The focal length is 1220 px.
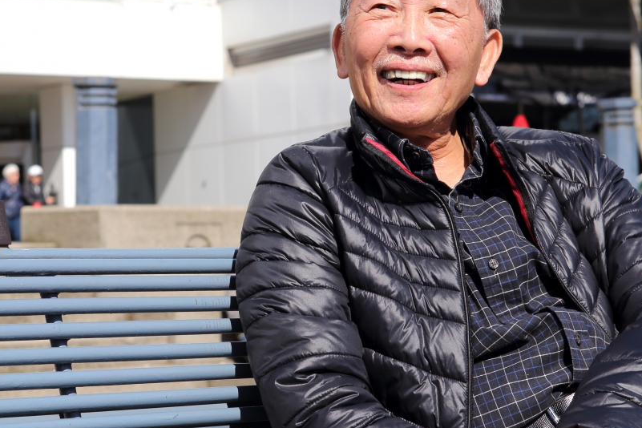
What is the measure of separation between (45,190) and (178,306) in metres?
24.6

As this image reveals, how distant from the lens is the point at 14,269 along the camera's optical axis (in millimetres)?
2417

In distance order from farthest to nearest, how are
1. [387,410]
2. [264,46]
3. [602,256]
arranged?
[264,46] > [602,256] > [387,410]

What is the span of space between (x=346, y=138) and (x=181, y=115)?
1003 inches

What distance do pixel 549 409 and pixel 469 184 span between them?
0.55m

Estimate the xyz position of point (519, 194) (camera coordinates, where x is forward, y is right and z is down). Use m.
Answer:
(2.74, 0.43, -0.04)

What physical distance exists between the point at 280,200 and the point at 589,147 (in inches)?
33.0

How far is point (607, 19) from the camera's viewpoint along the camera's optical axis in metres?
30.5

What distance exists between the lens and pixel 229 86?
2656cm

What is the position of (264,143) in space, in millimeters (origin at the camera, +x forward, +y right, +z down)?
(25719, -1197, -1490)

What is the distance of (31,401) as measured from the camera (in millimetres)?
2335

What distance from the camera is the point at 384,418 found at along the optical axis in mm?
2259

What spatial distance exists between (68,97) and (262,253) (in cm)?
2426

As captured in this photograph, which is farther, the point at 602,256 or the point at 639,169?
the point at 639,169

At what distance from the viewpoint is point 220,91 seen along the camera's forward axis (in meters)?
26.8

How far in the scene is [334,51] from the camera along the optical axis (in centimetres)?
302

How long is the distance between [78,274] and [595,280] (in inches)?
44.6

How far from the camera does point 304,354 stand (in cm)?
232

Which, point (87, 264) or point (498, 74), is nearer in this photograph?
point (87, 264)

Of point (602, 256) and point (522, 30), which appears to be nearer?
point (602, 256)

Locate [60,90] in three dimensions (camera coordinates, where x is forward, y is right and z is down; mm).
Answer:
(26327, -5662, -2698)

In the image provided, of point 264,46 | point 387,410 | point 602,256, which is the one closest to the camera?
point 387,410

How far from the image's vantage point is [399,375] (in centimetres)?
240
